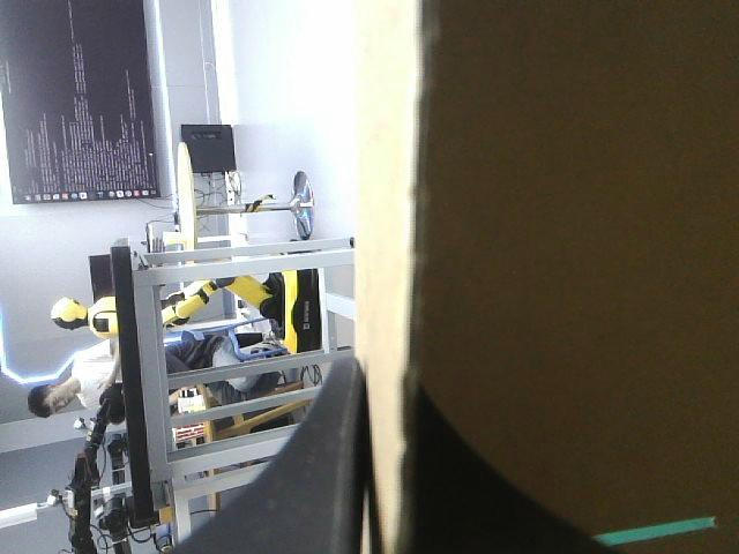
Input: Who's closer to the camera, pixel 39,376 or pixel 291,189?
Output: pixel 291,189
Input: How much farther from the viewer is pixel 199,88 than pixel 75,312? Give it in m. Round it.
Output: 2.0 meters
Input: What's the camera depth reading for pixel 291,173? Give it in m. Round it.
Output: 3.4 meters
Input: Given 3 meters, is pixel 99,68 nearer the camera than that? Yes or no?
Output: no
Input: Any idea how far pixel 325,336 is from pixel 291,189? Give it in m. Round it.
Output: 1.1 meters
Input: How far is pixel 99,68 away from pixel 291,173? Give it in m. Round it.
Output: 2.4 meters
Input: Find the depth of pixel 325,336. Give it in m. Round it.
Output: 2.7 meters
